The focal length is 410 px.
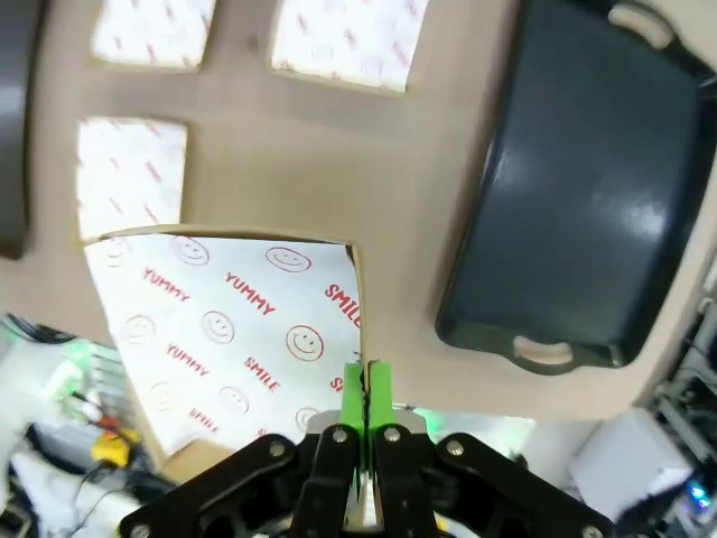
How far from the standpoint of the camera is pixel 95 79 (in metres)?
0.316

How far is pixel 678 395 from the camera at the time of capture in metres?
1.562

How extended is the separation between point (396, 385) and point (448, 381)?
6.3 cm

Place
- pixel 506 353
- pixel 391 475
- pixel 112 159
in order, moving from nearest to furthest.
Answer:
1. pixel 391 475
2. pixel 112 159
3. pixel 506 353

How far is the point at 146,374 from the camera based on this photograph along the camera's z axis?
0.572 ft

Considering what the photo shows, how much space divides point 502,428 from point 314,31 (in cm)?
67.9

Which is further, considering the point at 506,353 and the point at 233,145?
the point at 506,353

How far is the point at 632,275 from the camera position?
16.01 inches

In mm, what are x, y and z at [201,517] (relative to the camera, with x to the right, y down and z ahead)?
(-35, 53, 74)

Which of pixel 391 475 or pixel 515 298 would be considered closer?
pixel 391 475

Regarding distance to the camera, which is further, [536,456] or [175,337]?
[536,456]

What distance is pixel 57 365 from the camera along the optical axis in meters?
0.572

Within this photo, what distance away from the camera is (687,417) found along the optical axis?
1467 millimetres

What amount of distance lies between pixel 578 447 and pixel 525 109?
194.9cm

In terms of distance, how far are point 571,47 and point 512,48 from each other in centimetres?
6.6

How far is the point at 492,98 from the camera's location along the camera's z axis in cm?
33.8

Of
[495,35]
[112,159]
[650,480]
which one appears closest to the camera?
[495,35]

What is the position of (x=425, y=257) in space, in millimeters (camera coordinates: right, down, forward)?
(65, -20, 401)

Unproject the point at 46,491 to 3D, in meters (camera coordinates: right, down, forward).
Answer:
(-0.783, 0.536, 0.691)

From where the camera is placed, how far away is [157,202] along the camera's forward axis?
372mm

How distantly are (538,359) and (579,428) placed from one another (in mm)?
1612

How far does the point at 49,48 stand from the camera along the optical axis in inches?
11.61

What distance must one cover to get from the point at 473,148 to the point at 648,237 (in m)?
0.242
